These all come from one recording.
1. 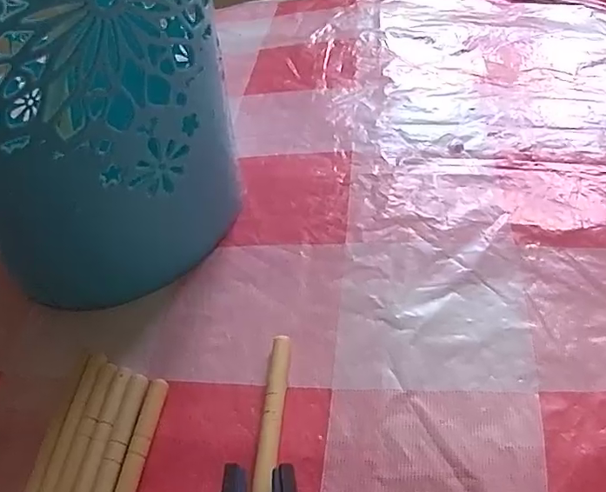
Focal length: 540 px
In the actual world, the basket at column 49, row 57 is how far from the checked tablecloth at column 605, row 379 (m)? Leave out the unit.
0.190
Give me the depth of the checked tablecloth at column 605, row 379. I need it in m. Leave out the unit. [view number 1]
0.149
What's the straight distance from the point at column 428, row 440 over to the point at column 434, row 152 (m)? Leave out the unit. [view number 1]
0.139
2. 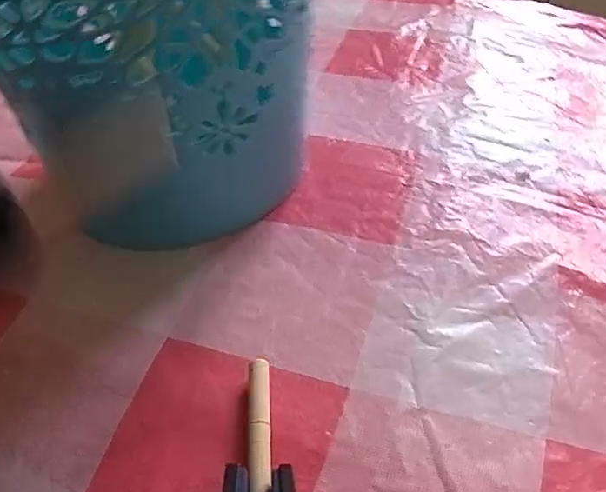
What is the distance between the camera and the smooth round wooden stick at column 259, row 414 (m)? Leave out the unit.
0.150
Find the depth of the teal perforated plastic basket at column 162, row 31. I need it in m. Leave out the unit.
0.138
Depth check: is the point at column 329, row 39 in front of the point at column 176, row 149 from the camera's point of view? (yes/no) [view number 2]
no
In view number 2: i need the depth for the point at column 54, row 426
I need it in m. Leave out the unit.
0.155
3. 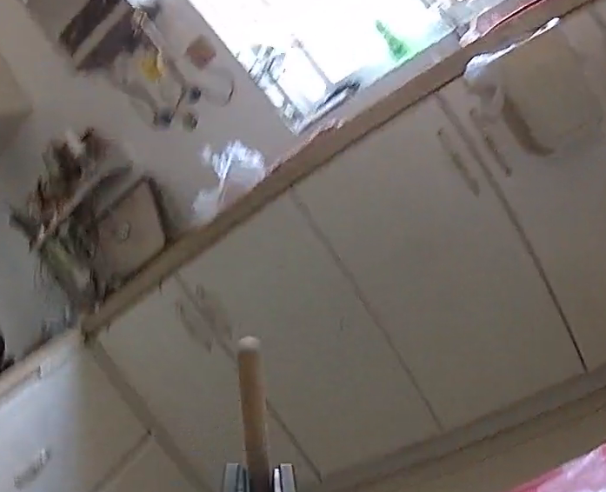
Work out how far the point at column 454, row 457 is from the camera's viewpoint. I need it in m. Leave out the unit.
1.176
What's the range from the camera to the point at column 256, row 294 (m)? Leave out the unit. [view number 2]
0.190
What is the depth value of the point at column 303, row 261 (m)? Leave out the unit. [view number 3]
1.189
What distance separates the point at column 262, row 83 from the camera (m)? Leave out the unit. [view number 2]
0.170
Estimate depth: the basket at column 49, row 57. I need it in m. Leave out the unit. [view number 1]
0.128
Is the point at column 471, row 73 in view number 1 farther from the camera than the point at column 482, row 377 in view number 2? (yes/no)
yes
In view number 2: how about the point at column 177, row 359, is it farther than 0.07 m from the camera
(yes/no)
yes
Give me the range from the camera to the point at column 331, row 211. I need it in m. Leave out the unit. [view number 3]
1.137
